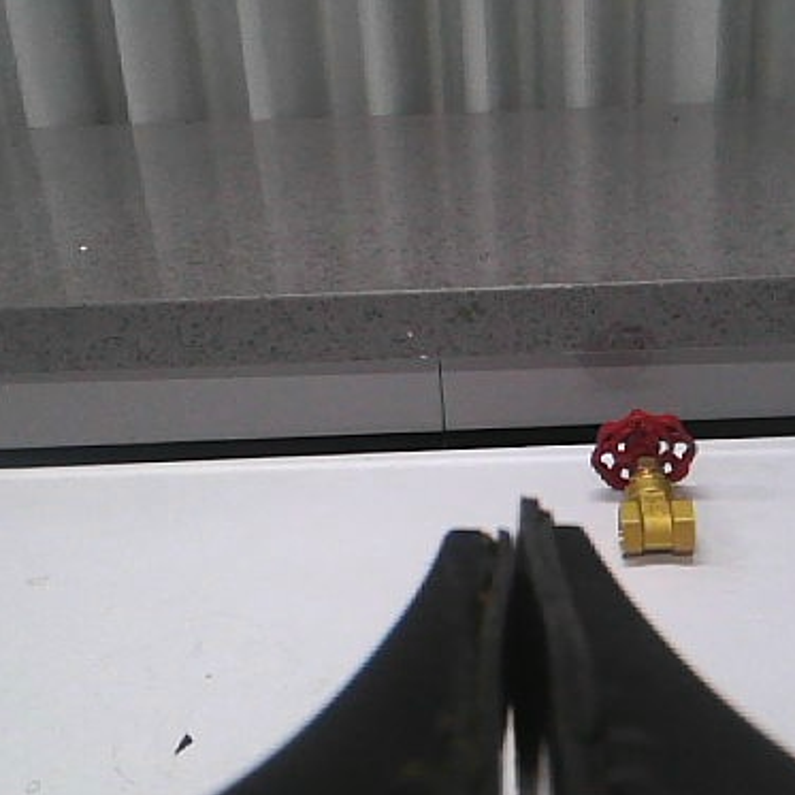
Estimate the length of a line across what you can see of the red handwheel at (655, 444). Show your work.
Physical size ≈ 5.1 cm
Endpoints: (592, 454), (693, 439)
Size in pixels = √((693 - 592)² + (454 - 439)²) = 102 px
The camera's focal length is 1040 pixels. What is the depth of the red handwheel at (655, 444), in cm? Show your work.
Distance from the camera = focal length × physical size / size in pixels = 1040 × 5.1 / 102 = 52.0 cm
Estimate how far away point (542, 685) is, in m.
0.096
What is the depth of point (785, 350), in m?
0.571
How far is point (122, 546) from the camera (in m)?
0.522
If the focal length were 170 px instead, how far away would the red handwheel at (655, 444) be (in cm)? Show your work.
Distance from the camera = focal length × physical size / size in pixels = 170 × 5.1 / 102 = 8.5 cm
